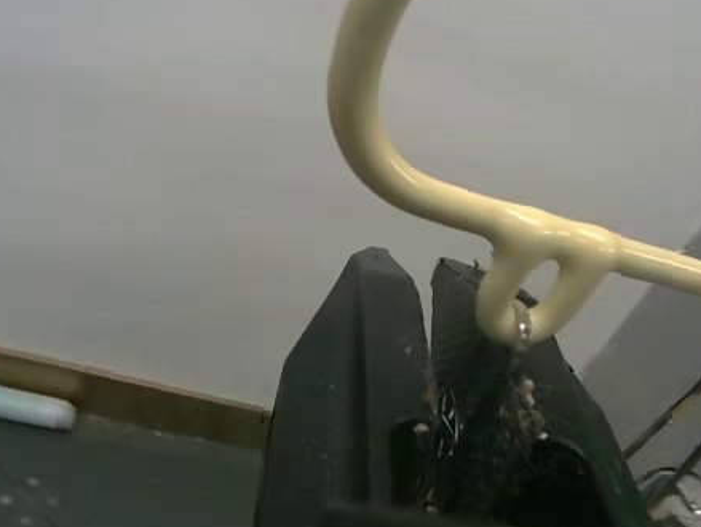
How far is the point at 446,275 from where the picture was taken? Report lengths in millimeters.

about 83 millimeters

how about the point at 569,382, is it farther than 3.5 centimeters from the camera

yes

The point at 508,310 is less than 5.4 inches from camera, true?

yes

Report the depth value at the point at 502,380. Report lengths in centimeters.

about 7 centimeters

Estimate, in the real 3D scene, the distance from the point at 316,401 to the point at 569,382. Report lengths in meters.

about 0.03 meters

